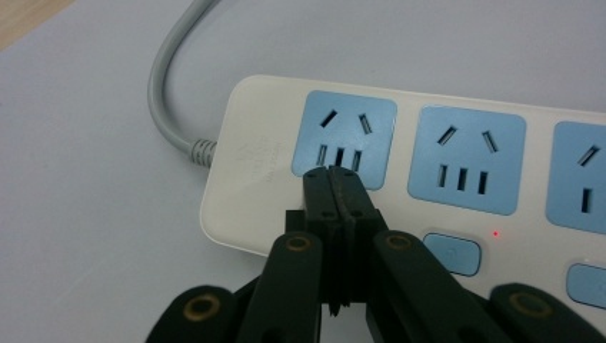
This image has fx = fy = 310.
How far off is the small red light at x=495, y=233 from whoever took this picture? 3.9 inches
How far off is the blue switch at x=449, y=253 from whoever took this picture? 3.9 inches
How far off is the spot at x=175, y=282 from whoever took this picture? 5.8 inches
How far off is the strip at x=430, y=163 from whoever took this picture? 4.2 inches
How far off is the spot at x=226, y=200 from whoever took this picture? 4.7 inches
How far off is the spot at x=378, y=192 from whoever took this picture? 4.3 inches
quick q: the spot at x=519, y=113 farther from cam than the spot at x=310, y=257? yes
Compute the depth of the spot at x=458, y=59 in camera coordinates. 5.6 inches
